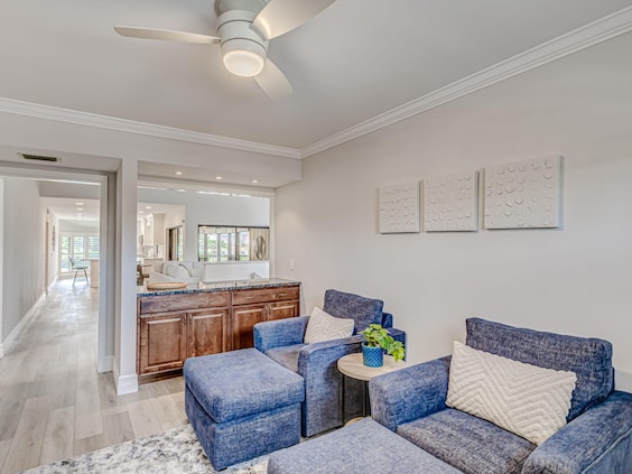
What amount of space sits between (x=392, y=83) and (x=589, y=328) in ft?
6.17

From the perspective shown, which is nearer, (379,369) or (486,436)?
(486,436)

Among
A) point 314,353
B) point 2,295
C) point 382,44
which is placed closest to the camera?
point 382,44

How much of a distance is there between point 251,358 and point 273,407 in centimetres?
51

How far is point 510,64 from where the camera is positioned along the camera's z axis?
2170mm

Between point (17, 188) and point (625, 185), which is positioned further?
point (17, 188)

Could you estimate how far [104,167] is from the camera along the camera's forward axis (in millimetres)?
3471

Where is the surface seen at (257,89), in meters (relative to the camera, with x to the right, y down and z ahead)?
(-0.42, -1.05, 2.49)

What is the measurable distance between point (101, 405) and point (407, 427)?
2583 mm

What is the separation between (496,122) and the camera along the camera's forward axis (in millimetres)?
2295

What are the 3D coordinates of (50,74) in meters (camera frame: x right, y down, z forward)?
(-1.72, -1.05, 2.23)

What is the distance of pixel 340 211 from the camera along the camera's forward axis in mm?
3622

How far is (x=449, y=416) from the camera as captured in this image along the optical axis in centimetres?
186

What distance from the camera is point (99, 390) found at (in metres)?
3.20

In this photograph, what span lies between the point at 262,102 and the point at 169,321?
7.36 feet

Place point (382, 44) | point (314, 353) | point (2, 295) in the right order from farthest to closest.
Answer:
point (2, 295)
point (314, 353)
point (382, 44)

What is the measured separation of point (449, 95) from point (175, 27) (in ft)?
6.02

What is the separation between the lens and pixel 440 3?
5.42ft

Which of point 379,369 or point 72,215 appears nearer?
point 379,369

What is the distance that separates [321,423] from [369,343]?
65 centimetres

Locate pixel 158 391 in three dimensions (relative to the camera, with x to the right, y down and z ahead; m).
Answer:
(-1.45, 1.42, 3.20)

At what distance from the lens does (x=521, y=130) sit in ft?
7.10

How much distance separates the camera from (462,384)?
1.93 m
